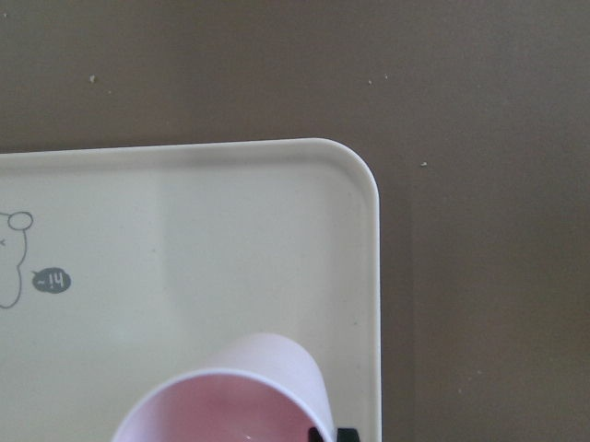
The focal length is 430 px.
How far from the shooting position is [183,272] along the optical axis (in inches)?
9.84

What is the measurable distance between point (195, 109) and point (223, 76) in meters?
0.025

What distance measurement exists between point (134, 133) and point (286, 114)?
0.096 m

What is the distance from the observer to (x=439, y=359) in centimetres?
22.0

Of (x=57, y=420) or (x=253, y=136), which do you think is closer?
(x=253, y=136)

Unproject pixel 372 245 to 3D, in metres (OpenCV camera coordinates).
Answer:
(0.041, 0.014, 0.226)

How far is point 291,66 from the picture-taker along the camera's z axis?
0.788ft

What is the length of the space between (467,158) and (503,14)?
0.249 ft

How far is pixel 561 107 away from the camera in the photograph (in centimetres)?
21.0

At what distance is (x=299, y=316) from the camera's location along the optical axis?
0.770 feet

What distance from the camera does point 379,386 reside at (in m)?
0.224

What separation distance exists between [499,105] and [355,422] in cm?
18.1

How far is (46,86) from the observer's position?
10.80 inches

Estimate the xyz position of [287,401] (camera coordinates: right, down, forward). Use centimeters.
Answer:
(-0.4, 9.0, 21.0)

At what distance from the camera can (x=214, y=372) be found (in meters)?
0.191

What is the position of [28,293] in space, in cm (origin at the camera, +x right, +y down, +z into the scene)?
(-17.2, 4.7, 27.2)

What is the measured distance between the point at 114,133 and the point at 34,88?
6.7cm

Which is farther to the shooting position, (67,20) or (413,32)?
(67,20)

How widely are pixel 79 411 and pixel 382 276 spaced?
0.203 m

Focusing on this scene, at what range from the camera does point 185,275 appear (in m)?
0.250

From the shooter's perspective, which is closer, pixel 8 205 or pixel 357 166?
pixel 357 166
